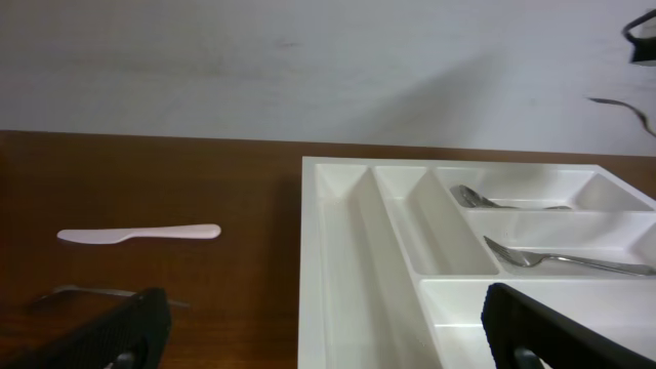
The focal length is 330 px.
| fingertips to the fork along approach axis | 22.2 cm |
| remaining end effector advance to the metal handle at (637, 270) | 21.7 cm |
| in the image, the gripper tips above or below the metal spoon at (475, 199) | Below |
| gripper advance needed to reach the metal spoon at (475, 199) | 32.4 cm |
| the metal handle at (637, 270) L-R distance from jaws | Right by 34.2 cm |
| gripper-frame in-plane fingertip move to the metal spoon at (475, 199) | Right by 19.8 cm, down by 14.2 cm |
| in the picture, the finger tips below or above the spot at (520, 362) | Above |
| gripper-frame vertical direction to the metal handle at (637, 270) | Down |
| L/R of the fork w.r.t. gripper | Right |
